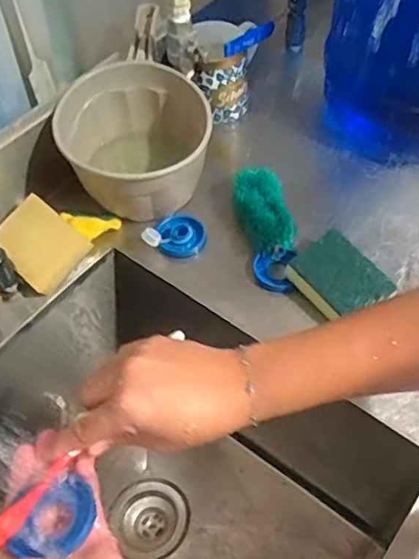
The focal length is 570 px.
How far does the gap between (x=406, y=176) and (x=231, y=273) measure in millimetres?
269

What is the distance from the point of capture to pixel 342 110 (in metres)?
0.737

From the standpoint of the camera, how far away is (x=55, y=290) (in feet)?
2.119

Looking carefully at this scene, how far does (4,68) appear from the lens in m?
0.647

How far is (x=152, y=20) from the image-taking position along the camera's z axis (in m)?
0.764

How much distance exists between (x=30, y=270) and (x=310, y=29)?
0.532 m

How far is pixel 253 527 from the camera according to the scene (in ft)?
2.690

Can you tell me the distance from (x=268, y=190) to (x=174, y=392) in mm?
361

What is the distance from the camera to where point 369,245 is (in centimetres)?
67.2

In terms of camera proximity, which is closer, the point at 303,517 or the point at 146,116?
the point at 146,116

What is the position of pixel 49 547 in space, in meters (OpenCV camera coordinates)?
(-0.097, 0.165, 0.360)

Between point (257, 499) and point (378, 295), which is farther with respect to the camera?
point (257, 499)

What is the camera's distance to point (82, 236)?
0.659m

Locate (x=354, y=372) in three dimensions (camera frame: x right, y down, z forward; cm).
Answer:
(9.6, 6.1, 36.8)

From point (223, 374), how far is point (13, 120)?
42.7cm

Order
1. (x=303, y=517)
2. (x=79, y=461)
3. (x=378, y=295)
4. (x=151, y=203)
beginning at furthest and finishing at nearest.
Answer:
(x=303, y=517)
(x=151, y=203)
(x=378, y=295)
(x=79, y=461)

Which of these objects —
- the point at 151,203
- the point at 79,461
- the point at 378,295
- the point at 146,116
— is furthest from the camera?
the point at 146,116

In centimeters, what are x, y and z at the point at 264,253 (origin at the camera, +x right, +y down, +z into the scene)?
(6.4, -2.8, 64.8)

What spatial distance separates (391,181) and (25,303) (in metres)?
0.467

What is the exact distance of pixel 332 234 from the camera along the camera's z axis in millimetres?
631

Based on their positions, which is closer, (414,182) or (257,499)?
(414,182)

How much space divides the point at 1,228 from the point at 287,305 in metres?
0.327

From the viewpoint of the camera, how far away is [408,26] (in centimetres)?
58.0
